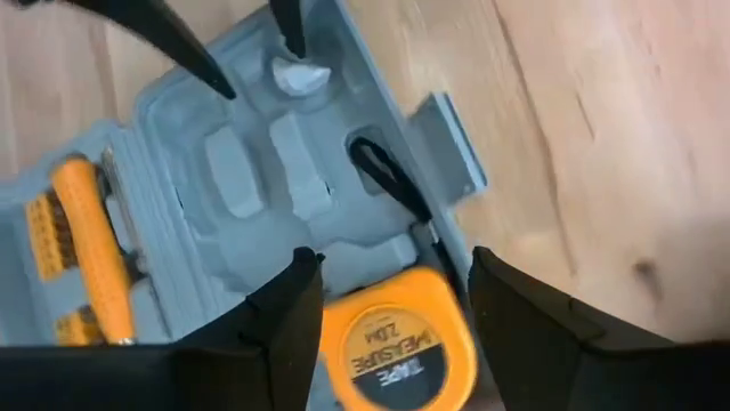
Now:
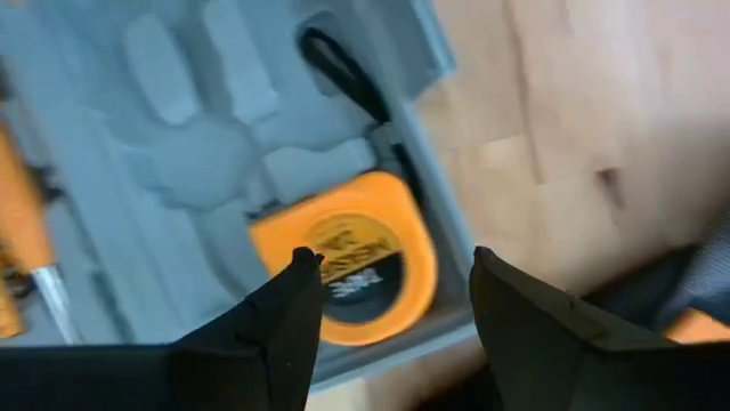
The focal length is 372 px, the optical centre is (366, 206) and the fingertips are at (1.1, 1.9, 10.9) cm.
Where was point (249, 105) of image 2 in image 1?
[306, 204]
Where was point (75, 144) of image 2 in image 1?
[160, 234]
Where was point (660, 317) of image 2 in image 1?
out of view
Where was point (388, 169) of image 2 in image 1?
[428, 263]
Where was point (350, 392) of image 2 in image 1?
out of view
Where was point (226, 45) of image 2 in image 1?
[287, 152]
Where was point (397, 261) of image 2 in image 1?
[439, 353]
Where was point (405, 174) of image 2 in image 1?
[444, 268]
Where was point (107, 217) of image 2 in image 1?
[181, 297]
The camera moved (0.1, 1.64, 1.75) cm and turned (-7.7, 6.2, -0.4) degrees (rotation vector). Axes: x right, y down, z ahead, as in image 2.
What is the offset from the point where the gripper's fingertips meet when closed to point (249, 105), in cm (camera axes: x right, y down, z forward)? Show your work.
In image 1: (306, 204)
Lens distortion: small
Without the rotation = (306, 204) rotated by (7.7, -6.2, 0.4) degrees = (263, 152)
Parallax in y = 152 - 105 = 47 px
Pixels from centre = 152 - 206 = -54 px
Depth = (focal length * move down - pixels from centre * move ahead) / parallax = (372 * 1.64 - (-54) * 1.75) / 47 = (610.08 - (-94.5)) / 47 = 704.58 / 47 = 15.0 cm
Right of the camera = (x - centre x) * depth / focal length = (249 - 366) * 15.0 / 372 = -4.7 cm
Down from the camera = (y - centre y) * depth / focal length = (105 - 206) * 15.0 / 372 = -4.1 cm
Offset = (right, down, depth) - fingertips = (-4.7, -4.1, 15.0) - (1.1, 1.9, 10.9) = (-5.8, -6.0, 4.1) cm
Is that point where the fingertips would close? no
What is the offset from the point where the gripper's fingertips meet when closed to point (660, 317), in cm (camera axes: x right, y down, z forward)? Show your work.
In image 1: out of view, so can't triangulate
Estimated depth ~ 13.2 cm
Right of the camera ~ 10.6 cm
Down from the camera ~ 4.0 cm
Offset = (right, down, depth) - fingertips = (10.6, 4.0, 13.2) - (1.1, 1.9, 10.9) = (9.5, 2.1, 2.3) cm
Is that point where the fingertips would close? no
